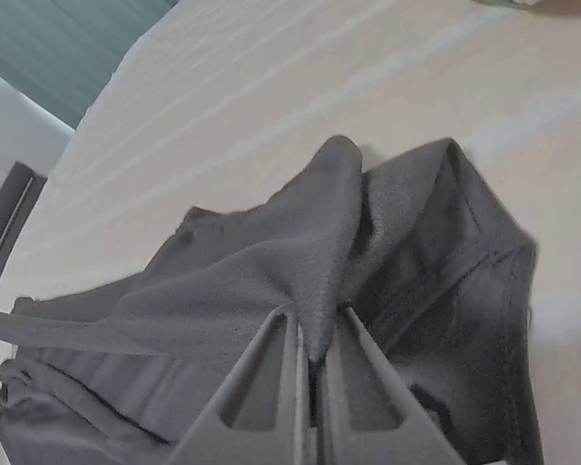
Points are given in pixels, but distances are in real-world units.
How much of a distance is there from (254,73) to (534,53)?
0.241 m

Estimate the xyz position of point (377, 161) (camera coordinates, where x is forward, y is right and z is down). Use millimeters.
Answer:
(157, 44, -34)

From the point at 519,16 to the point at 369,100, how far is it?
0.099m

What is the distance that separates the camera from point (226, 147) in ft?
0.848

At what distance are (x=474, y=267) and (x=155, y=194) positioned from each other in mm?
289

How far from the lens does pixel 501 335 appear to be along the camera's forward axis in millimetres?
97

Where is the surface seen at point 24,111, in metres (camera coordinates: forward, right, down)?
(1.836, -1.932, -0.732)

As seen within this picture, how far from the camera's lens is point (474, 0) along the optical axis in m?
0.145

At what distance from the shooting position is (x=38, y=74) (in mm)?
1704

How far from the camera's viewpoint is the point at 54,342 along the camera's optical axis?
0.959 ft

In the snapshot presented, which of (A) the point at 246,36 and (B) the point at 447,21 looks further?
(A) the point at 246,36

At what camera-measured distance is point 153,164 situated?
351mm

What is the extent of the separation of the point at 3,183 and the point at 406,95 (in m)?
2.521

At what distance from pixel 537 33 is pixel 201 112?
0.309 meters

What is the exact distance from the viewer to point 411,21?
0.572ft

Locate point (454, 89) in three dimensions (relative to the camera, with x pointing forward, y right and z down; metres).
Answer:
(0.139, 0.083, -0.067)

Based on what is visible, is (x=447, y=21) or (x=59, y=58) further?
(x=59, y=58)

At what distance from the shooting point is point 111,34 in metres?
1.461

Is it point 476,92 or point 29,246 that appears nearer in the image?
point 476,92

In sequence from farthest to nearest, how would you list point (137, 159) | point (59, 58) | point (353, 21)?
1. point (59, 58)
2. point (137, 159)
3. point (353, 21)

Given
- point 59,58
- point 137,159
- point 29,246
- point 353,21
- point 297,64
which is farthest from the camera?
point 59,58

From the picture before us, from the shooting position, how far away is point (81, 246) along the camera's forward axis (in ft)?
1.330

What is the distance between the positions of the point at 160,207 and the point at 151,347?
0.138 meters
